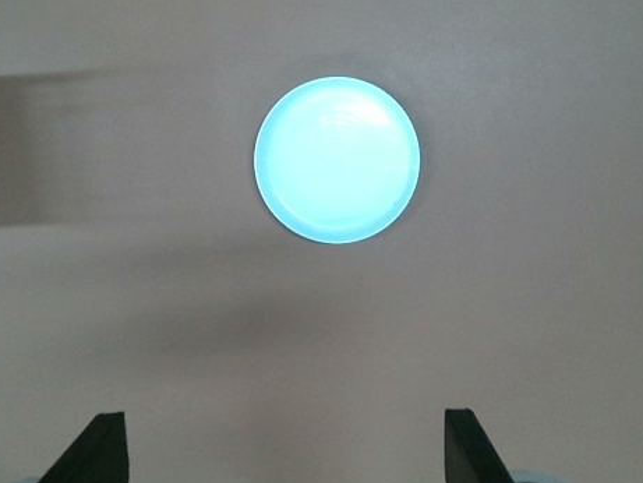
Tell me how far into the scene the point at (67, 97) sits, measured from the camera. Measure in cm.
60.8
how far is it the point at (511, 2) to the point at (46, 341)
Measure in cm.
67.3
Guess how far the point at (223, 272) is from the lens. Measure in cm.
64.4
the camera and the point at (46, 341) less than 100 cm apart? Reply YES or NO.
YES
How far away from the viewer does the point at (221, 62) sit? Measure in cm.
59.9
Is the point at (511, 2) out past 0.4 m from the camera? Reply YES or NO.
YES
